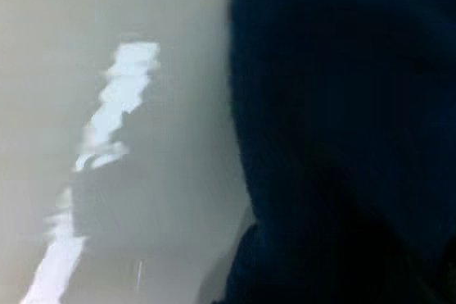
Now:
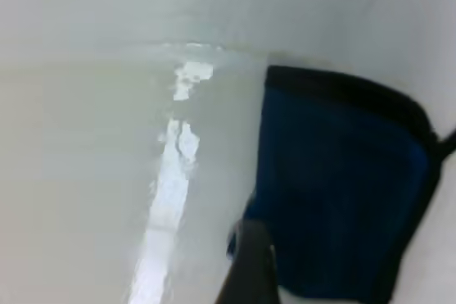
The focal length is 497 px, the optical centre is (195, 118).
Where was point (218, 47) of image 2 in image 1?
out of view
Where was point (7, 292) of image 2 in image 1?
out of view
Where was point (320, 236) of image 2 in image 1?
out of view
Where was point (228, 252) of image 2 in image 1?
out of view
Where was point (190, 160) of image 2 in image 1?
out of view
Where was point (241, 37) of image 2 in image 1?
out of view
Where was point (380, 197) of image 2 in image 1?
out of view
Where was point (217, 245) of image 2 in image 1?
out of view
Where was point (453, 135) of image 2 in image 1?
out of view
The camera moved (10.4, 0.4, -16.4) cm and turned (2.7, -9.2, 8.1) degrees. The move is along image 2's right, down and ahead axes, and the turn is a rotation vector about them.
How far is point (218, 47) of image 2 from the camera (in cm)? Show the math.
Same point in image 1: out of view, so can't triangulate
Estimated depth ≈ 27.2 cm
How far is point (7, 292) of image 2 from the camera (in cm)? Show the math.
Same point in image 1: out of view, so can't triangulate
Estimated depth ≈ 30.3 cm
